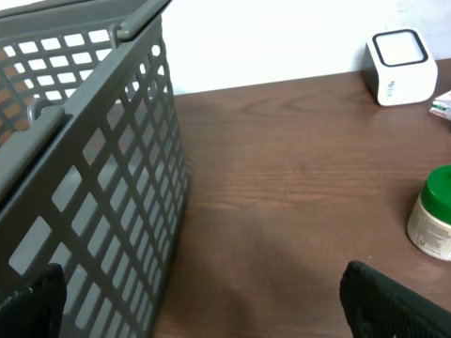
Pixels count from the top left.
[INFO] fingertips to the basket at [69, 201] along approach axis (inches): 2.7
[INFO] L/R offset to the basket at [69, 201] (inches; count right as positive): -2.8
